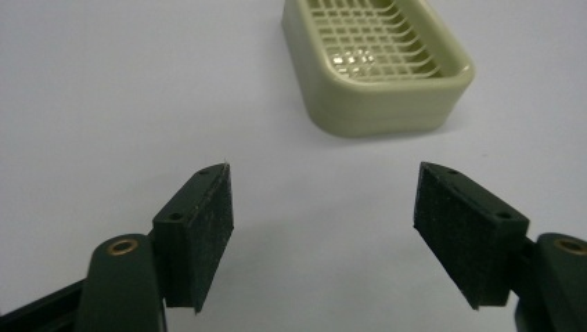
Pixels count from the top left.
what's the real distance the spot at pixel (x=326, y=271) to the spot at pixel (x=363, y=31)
Approximately 6 inches

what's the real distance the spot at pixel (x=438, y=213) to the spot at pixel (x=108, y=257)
Approximately 3 inches

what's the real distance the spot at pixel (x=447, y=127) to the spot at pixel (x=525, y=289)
Approximately 5 inches

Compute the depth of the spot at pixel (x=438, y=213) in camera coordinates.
Approximately 3 inches

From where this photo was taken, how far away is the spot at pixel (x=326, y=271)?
Approximately 5 inches

